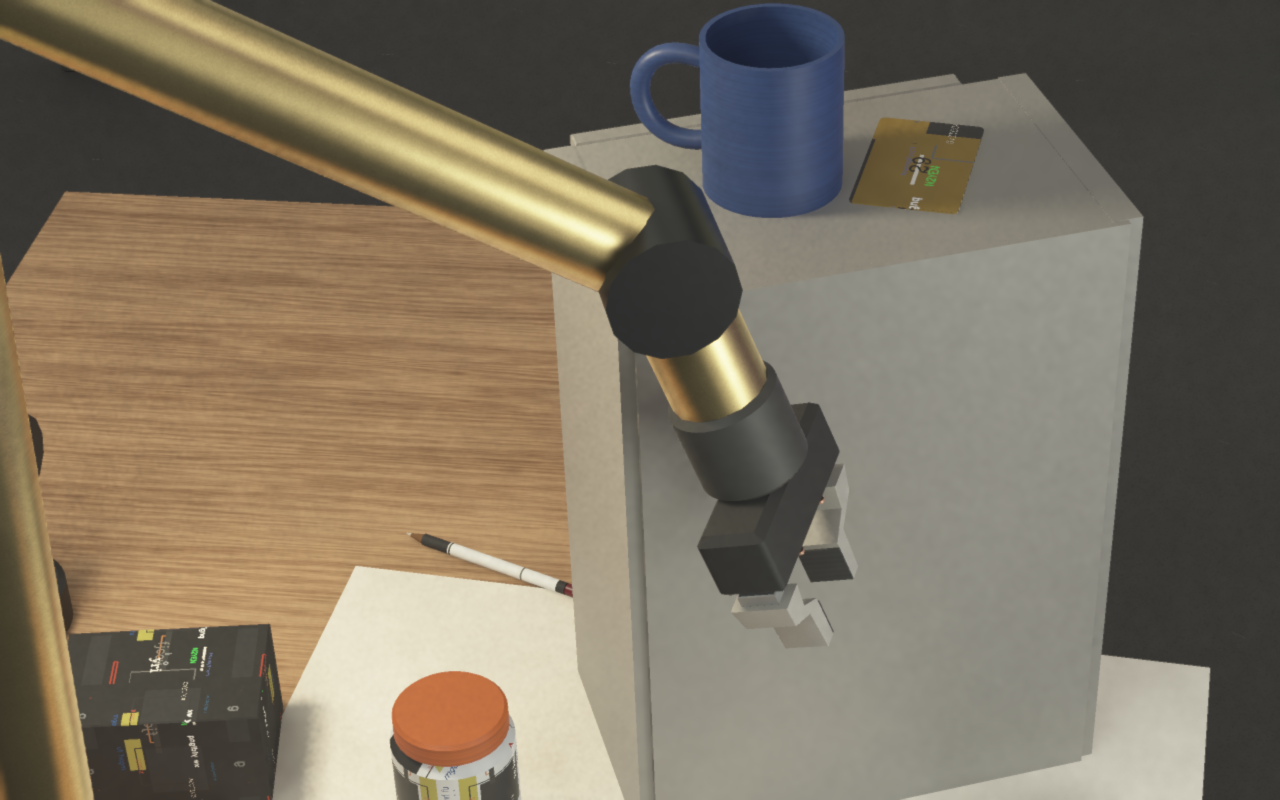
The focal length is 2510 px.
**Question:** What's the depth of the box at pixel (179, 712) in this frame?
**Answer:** about 137 cm

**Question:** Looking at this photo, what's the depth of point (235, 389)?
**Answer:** about 173 cm

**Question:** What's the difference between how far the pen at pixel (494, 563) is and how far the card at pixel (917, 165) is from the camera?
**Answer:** about 31 cm

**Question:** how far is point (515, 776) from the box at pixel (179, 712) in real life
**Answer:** about 19 cm

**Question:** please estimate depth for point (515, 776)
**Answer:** about 133 cm

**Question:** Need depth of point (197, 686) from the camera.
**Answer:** about 139 cm

